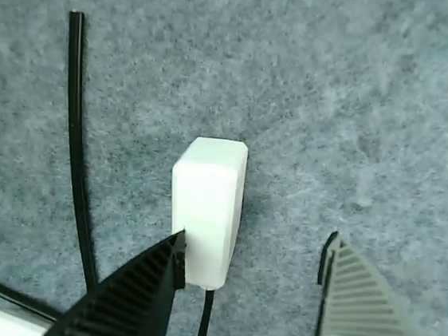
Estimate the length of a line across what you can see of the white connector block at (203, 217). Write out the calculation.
Actual size ≈ 5.4 cm
Endpoints: (195, 285), (213, 138)
Size in the image = √((213 − 195)² + (285 − 138)²) = 148 px
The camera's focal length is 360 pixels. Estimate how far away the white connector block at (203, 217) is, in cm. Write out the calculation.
Depth = focal length × actual size ÷ size in the image = 360 × 5.4 ÷ 148 = 13.1 cm
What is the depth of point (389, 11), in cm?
11.1
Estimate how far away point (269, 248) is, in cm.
14.3
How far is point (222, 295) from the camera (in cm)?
15.4
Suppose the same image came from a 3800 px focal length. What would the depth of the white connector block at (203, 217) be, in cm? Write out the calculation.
Depth = focal length × actual size ÷ size in the image = 3800 × 5.4 ÷ 148 = 138.6 cm
